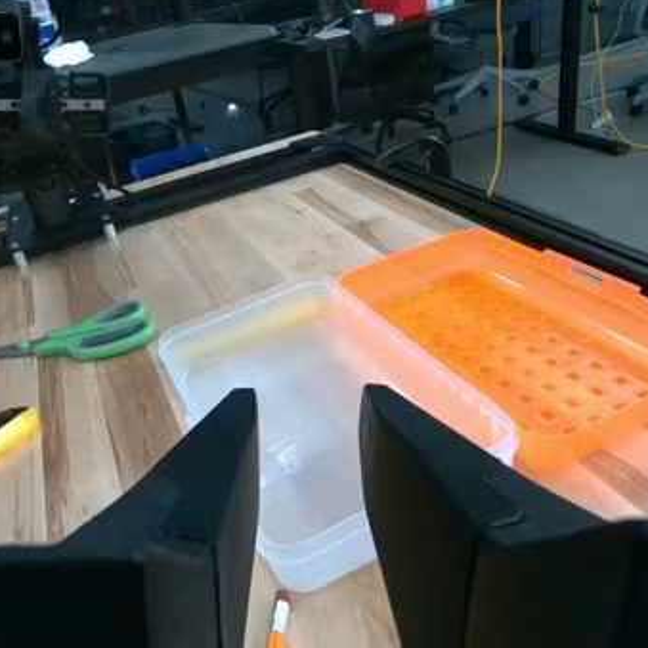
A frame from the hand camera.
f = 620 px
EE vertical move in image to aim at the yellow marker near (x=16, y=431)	Down
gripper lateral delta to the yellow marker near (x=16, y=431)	Left 16.5cm
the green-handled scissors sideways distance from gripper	Left 11.5cm
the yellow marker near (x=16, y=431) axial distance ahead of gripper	26.3cm
